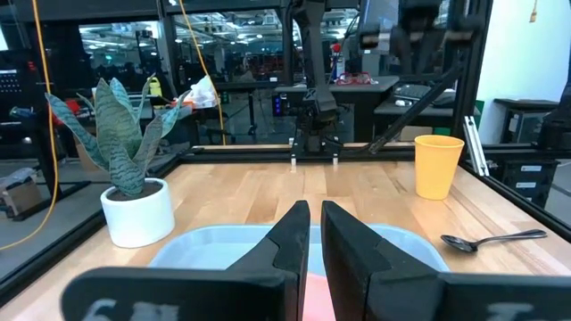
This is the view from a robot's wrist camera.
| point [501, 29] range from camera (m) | 2.78 |
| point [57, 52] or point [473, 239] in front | point [473, 239] |
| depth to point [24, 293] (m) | 0.34 |
